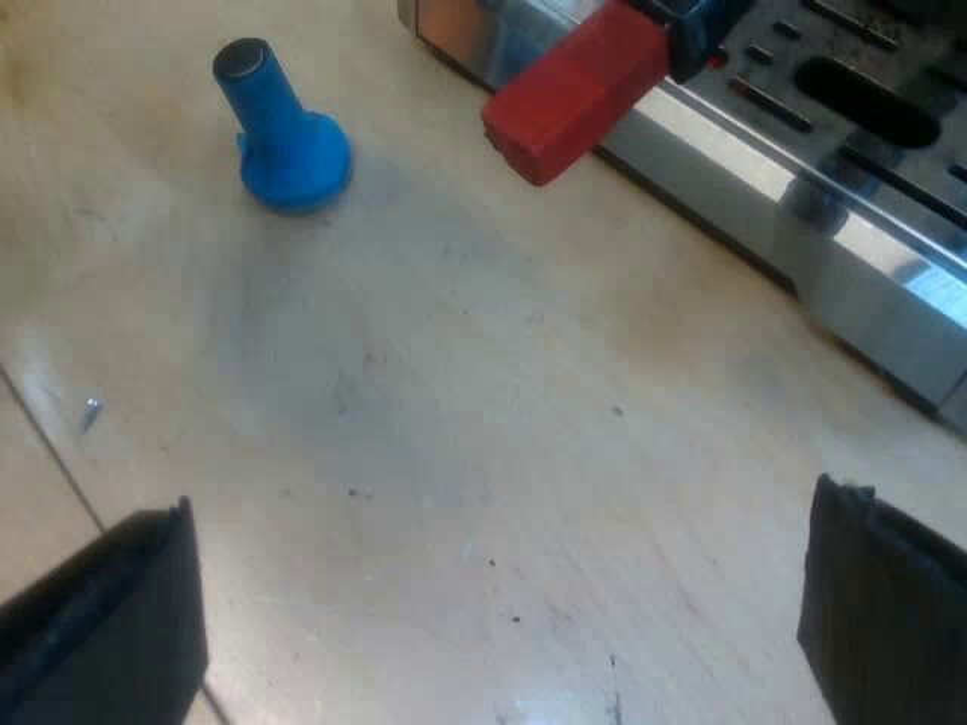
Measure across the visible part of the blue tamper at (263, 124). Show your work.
True size ≈ 7.5 cm
Edges: (211, 65), (331, 201)
Size in pixels = √((331 - 211)² + (201 - 65)²) = 181 px
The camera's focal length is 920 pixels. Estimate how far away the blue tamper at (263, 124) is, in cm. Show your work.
Depth = focal length × true size / size in pixels = 920 × 7.5 / 181 = 38.1 cm
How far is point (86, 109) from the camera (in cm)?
47.3
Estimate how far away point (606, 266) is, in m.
0.383
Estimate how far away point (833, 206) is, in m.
0.315
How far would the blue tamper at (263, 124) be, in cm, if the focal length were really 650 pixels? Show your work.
Depth = focal length × true size / size in pixels = 650 × 7.5 / 181 = 26.9 cm
